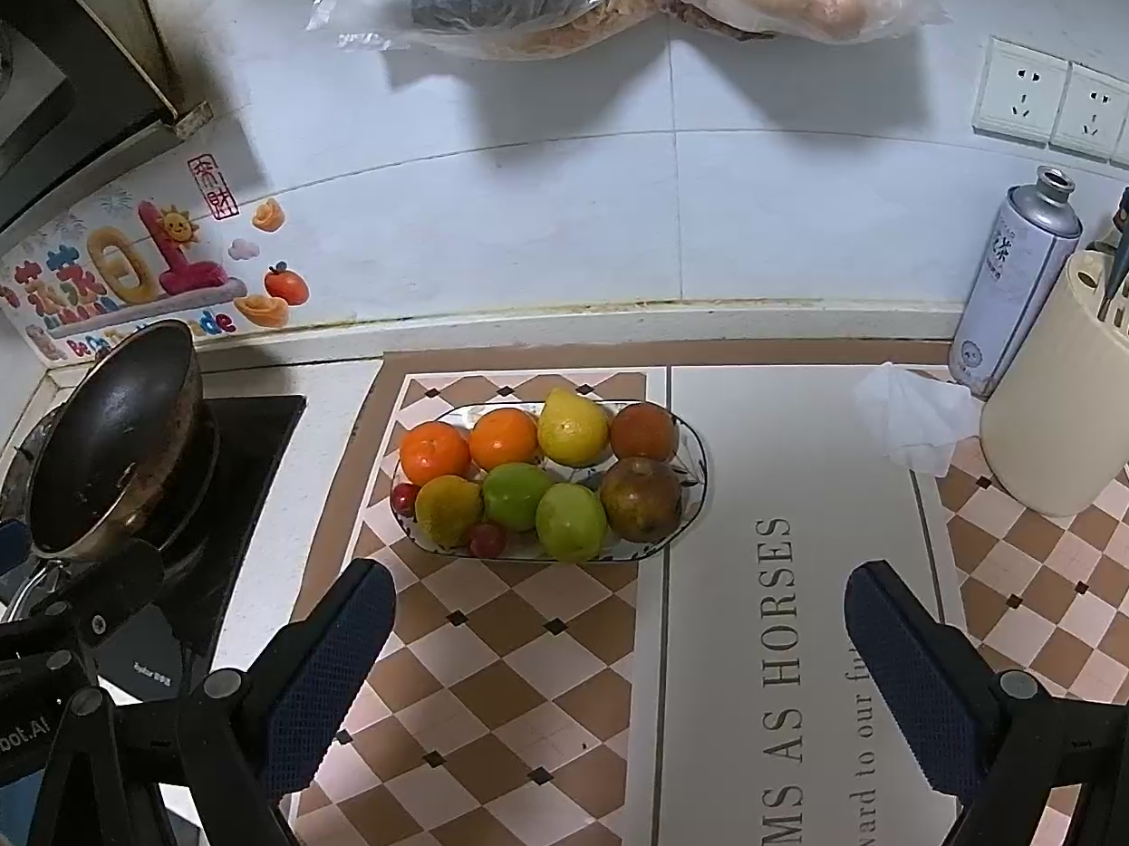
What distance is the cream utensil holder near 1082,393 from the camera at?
Maybe 32.0 cm.

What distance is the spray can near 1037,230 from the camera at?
Maybe 35.1 cm.

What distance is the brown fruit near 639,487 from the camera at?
Maybe 40.2 cm.

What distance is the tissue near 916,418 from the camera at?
Maybe 47.7 cm.

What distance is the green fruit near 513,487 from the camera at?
Maybe 42.3 cm.

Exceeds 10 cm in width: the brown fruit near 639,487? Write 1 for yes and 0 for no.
0

